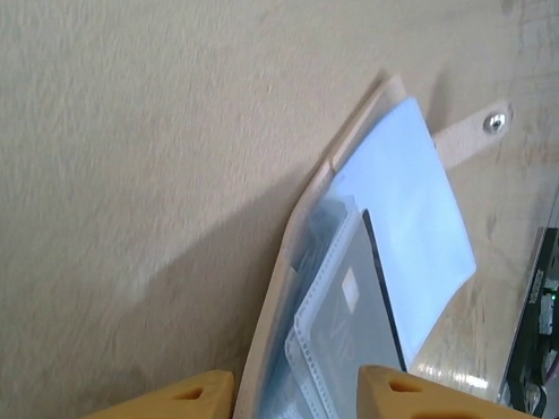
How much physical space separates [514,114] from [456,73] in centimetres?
12.9

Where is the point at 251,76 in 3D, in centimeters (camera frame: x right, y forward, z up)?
(-0.7, 12.0, 3.6)

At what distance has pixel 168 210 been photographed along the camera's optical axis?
100 mm

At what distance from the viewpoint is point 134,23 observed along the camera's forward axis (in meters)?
0.09

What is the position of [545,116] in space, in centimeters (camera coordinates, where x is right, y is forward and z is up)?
(26.8, 43.8, 9.4)

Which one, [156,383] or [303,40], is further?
[303,40]

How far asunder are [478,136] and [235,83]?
205 millimetres

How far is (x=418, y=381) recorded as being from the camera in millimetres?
80

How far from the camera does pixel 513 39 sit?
0.33 meters

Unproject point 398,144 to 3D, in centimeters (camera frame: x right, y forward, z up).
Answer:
(4.5, 16.5, 2.4)

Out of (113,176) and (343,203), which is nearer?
(113,176)

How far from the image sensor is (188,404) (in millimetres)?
74

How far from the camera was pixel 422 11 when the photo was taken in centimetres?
20.5

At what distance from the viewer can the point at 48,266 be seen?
0.08 m

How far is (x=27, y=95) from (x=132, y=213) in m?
0.03

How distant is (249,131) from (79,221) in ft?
0.17

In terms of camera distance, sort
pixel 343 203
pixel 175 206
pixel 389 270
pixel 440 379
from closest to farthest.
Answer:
pixel 175 206 < pixel 343 203 < pixel 389 270 < pixel 440 379

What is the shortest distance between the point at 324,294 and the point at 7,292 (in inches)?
2.67

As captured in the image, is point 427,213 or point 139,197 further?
point 427,213

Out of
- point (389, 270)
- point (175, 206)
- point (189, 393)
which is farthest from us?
point (389, 270)

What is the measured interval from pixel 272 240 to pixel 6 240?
0.224 feet

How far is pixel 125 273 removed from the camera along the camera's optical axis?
0.303ft

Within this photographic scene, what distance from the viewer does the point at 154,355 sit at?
3.85 inches
